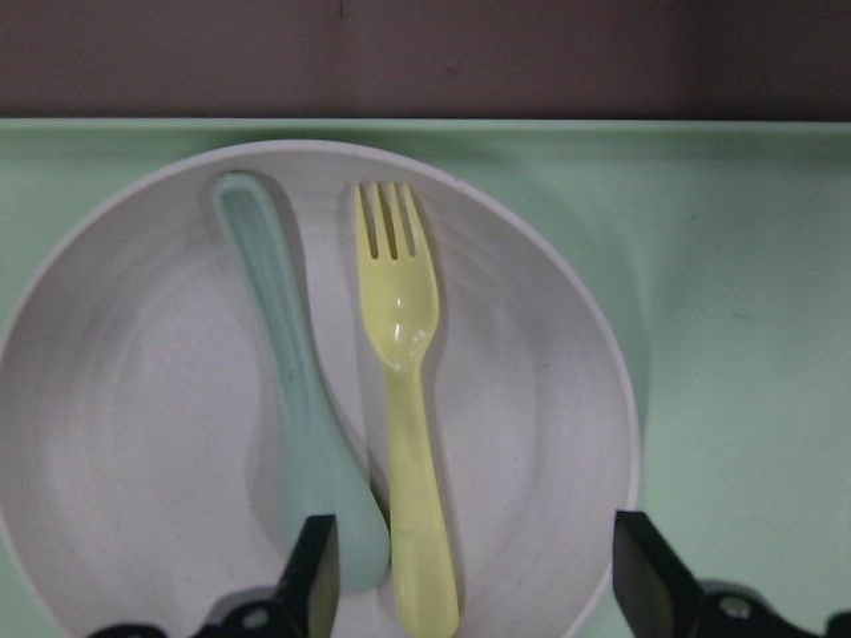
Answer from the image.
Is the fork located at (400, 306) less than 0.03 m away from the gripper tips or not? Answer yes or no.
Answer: no
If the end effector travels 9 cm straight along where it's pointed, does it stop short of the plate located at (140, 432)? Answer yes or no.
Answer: no
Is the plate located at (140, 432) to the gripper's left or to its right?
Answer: left
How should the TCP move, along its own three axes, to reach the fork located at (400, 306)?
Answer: left by 0.021 m, up by 0.060 m and forward by 0.037 m
